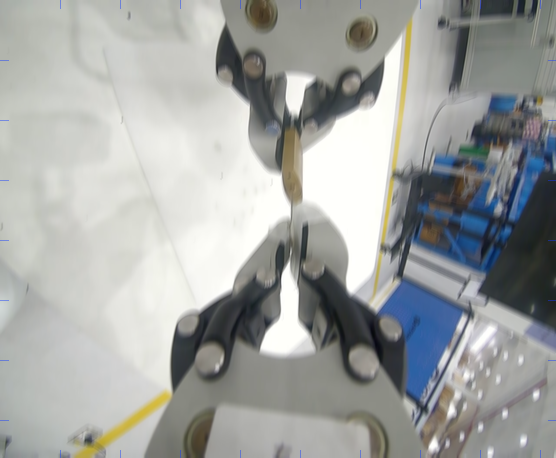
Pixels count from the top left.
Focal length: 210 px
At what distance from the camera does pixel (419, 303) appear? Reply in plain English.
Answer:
I'd estimate 2.98 m.
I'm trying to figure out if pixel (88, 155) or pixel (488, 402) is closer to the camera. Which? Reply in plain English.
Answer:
The closer one is pixel (88, 155).
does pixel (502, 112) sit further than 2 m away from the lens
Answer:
Yes
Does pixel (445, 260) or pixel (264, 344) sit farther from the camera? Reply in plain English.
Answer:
Pixel (445, 260) lies farther out.
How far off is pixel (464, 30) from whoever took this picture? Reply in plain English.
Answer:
Around 2.19 m.
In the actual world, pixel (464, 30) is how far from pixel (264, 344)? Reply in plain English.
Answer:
I'd say 3.78 m.
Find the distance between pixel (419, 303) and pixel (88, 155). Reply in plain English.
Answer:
roughly 3.81 m
